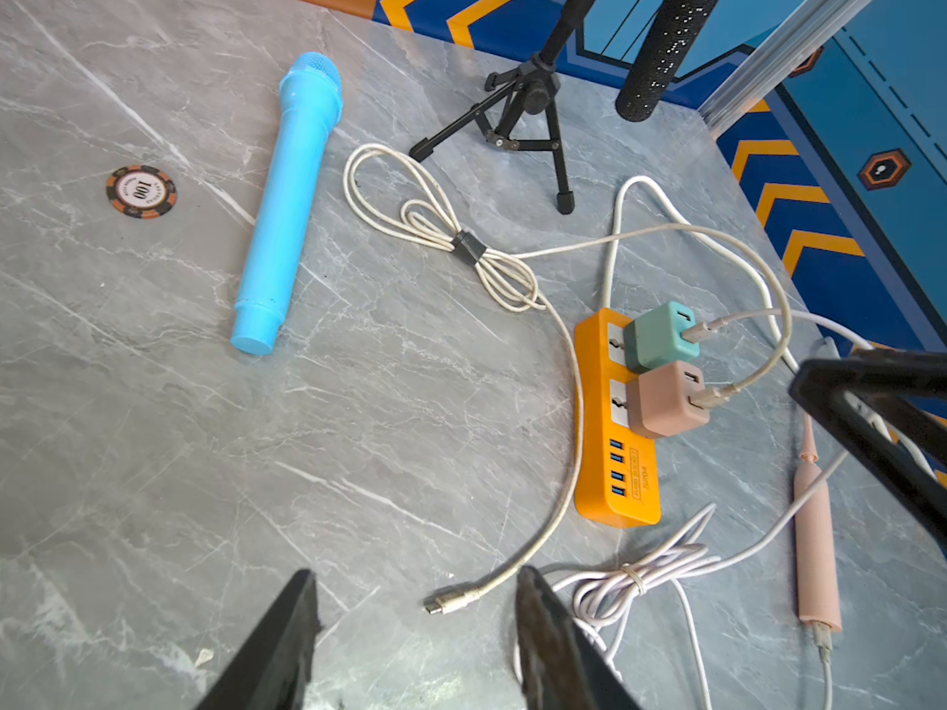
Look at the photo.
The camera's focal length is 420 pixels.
What's the approach distance from the fingertips to the chip? Use a full sentence. For the fingertips to be even with the chip, the arm must advance 23.0 cm.
Operator question: is the chip on the right of the gripper? Write 1 for yes and 0 for no. 0
Move the end effector until it points at the light blue microphone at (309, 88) — how far in each direction, sideways and vertical? Use a full sentence. Lining the jaws up with the light blue microphone requires a translation of 8.1 cm to the left and 11.2 cm up.
Measure the gap from the fingertips to the orange power strip. Use a full sentence. The orange power strip sits 25.0 cm from the gripper's fingertips.
How far in front of the tool tip does the light blue microphone sit along the gripper's axis, ignoring sideways offset? Use a full sentence. Ignoring sideways offset, the light blue microphone is ahead of the fingertips along the tool axis by 29.7 cm.
